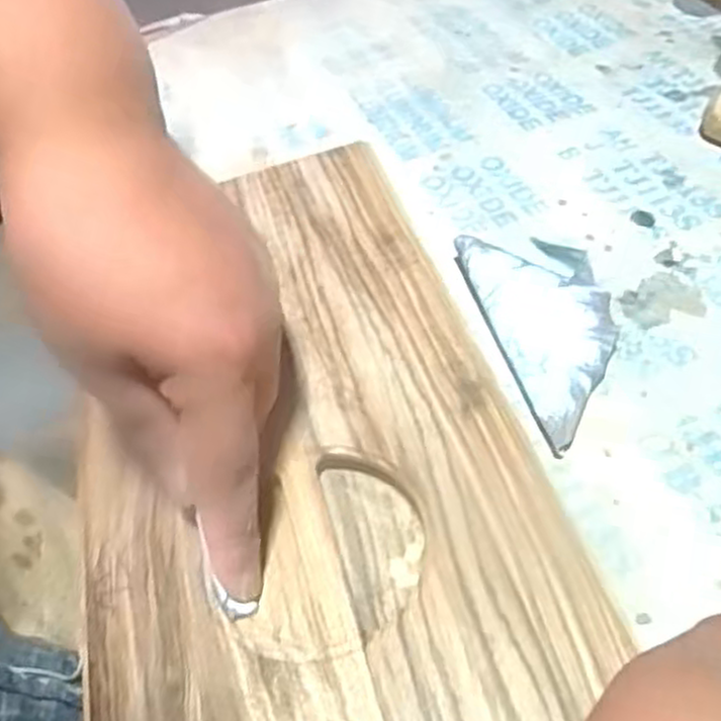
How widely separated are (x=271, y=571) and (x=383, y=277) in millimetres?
132

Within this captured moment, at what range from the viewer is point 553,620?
22.0cm

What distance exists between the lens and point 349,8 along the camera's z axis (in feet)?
1.84

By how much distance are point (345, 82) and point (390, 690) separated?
38.4 cm

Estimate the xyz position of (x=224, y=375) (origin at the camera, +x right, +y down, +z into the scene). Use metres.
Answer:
(-0.038, 0.004, 0.216)

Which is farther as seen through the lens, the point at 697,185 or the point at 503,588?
the point at 697,185

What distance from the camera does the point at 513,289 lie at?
324 millimetres

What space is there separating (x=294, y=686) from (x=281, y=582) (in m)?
0.04

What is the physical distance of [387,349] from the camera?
300 mm

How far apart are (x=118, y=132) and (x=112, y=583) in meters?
0.14

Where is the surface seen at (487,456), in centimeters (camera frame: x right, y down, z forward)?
(4.3, 3.2, 26.2)

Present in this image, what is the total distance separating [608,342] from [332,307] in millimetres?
112

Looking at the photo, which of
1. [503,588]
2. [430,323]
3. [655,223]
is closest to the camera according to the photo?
[503,588]

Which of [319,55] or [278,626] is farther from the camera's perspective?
[319,55]

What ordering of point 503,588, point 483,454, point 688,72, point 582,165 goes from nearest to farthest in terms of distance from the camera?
1. point 503,588
2. point 483,454
3. point 582,165
4. point 688,72

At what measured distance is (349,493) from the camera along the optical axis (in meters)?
0.28

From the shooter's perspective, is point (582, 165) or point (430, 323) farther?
point (582, 165)

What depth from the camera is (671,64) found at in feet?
1.55

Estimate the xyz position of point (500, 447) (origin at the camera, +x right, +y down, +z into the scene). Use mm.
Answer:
(47, 30, 263)

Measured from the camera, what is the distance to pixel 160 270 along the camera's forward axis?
0.21 metres

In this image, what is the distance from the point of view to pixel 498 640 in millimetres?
220

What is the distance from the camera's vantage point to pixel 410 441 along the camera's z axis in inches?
10.63

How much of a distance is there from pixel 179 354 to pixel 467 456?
4.16 inches
